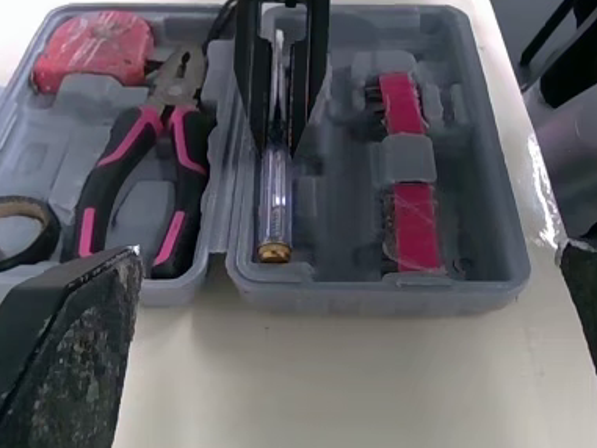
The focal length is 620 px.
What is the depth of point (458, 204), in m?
0.27
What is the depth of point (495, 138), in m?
0.28
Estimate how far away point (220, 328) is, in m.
0.25
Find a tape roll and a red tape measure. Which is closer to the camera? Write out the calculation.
Tape roll: pixel (2, 232), depth ≈ 26.3 cm
Red tape measure: pixel (96, 47), depth ≈ 32.7 cm
Depths: 26.3 < 32.7
Answer: tape roll
